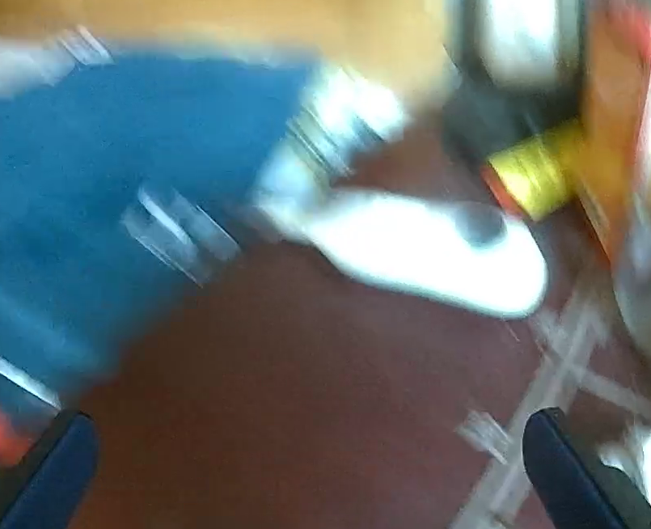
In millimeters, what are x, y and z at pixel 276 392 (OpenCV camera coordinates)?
(-25, 65, 246)

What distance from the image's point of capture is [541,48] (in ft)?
1.38

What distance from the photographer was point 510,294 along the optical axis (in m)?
0.26

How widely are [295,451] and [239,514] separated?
4.0cm

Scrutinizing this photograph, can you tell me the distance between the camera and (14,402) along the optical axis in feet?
0.86

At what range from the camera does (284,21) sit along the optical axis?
57.6cm

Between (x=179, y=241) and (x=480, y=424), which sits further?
(x=179, y=241)

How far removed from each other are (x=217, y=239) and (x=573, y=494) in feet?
0.96

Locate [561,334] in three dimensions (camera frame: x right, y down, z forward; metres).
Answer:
(0.131, 0.038, 0.253)

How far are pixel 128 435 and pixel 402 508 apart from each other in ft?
0.47

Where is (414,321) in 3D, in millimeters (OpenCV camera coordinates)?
(49, 31, 271)

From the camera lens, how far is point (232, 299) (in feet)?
0.97

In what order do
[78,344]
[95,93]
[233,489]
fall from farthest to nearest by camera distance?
1. [95,93]
2. [78,344]
3. [233,489]

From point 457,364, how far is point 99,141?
1.011 ft

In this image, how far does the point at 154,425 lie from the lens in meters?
0.24

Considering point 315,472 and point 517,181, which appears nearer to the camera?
point 315,472

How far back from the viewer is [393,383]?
0.24 meters

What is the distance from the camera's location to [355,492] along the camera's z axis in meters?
0.20

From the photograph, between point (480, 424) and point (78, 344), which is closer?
point (480, 424)

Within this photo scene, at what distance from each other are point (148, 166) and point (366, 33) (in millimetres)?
319

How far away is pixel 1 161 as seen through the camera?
391mm

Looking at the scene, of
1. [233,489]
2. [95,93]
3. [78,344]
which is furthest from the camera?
[95,93]

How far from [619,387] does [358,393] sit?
5.49 inches
